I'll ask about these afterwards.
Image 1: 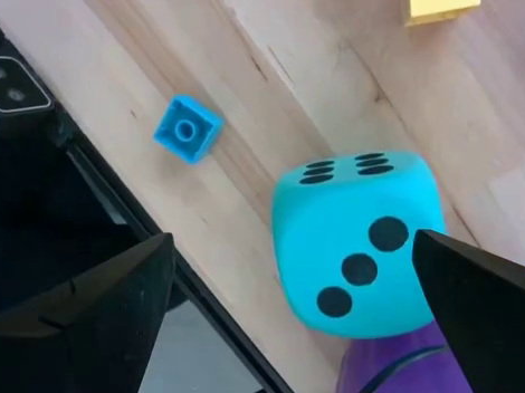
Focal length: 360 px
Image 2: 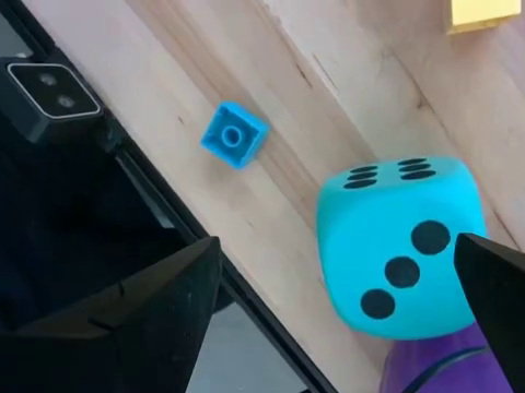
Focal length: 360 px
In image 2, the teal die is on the right.
